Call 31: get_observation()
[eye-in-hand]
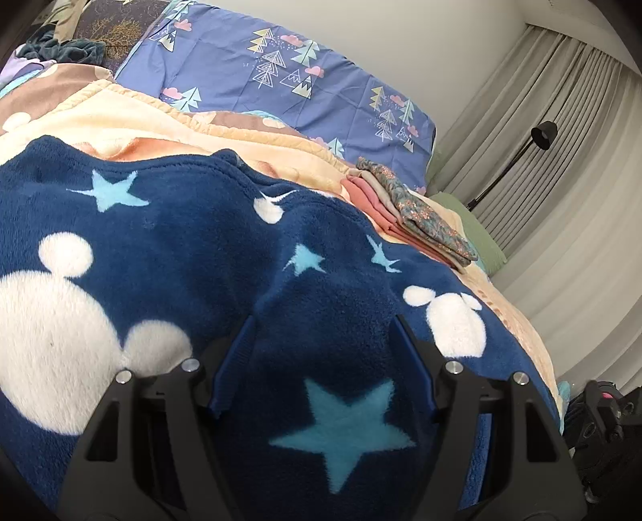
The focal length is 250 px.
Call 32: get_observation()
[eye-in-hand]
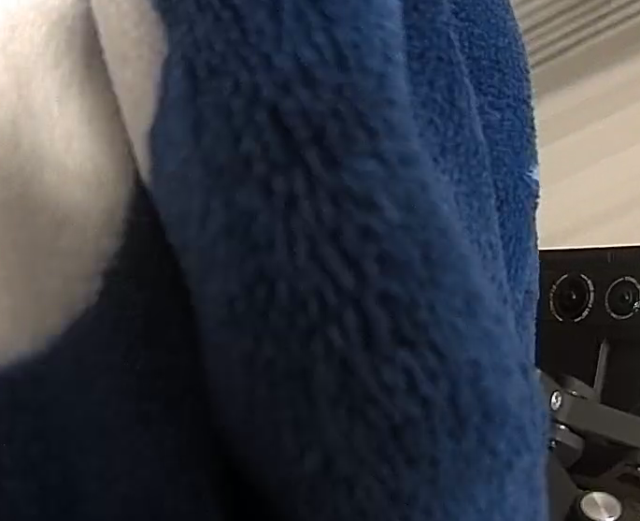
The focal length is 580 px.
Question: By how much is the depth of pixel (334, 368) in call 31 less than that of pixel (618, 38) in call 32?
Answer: 105.6 cm

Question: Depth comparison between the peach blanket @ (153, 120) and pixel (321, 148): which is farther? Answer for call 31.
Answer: pixel (321, 148)

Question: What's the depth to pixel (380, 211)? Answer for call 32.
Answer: 5.1 cm

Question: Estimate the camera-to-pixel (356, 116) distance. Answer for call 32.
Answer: 5.0 cm

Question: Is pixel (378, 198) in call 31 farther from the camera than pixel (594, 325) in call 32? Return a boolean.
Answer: true

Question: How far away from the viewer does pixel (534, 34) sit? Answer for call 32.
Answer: 124.7 cm

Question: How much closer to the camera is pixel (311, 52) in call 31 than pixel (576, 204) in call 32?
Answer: 46.8 cm

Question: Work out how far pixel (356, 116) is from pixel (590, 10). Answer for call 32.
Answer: 142.2 cm

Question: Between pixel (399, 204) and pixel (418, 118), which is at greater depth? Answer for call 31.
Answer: pixel (418, 118)

